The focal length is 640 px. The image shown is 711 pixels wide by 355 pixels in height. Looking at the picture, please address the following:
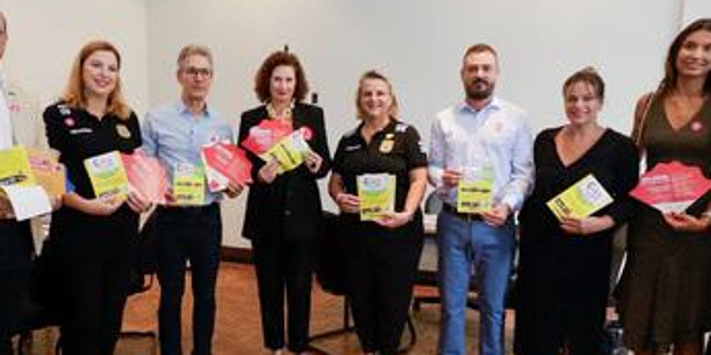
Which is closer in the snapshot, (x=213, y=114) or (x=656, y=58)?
(x=213, y=114)

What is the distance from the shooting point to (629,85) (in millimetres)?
5269

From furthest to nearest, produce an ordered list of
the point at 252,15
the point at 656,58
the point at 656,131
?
the point at 252,15 → the point at 656,58 → the point at 656,131

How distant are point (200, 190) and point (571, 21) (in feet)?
12.0

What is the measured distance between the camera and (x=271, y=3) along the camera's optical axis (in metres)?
6.16

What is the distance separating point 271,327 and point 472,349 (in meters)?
1.55

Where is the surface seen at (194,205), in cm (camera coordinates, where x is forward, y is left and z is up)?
(299, 78, -14)

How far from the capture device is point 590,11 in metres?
5.31

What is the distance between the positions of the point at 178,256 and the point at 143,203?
1.49ft

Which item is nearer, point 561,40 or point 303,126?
point 303,126

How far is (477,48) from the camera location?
312cm

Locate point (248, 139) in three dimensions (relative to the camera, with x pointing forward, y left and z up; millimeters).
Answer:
(3017, 521, 179)

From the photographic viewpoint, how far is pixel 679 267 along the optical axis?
110 inches

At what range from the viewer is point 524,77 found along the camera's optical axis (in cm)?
550

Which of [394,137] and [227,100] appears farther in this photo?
[227,100]

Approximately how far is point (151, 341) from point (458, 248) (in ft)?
7.03

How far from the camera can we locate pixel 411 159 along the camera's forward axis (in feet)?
10.4

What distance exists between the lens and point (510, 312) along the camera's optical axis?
5.13 metres

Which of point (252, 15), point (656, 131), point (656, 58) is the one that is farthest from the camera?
point (252, 15)

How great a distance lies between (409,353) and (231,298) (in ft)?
5.64

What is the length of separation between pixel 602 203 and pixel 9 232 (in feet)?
7.86

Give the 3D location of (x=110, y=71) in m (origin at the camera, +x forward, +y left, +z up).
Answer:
(2.59, 1.03, 0.44)

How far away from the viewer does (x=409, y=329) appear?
4.44m
